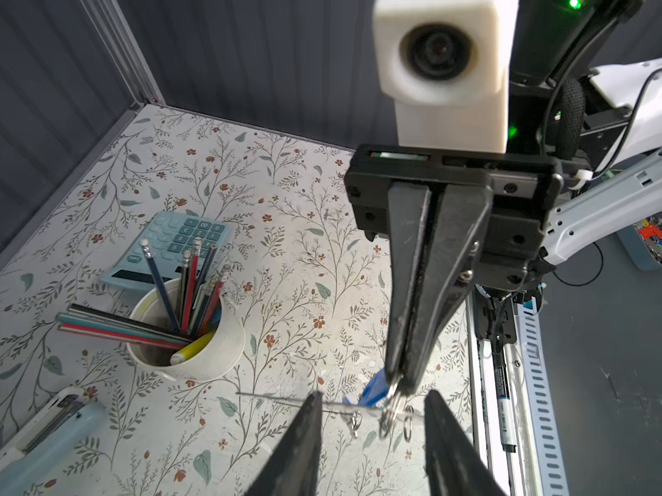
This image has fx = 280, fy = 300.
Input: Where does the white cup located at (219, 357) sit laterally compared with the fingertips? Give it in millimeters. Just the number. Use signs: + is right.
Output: -180
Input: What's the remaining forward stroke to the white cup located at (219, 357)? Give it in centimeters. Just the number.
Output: 18.4
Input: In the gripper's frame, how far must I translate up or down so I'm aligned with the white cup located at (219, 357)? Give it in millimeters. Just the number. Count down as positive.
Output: 170
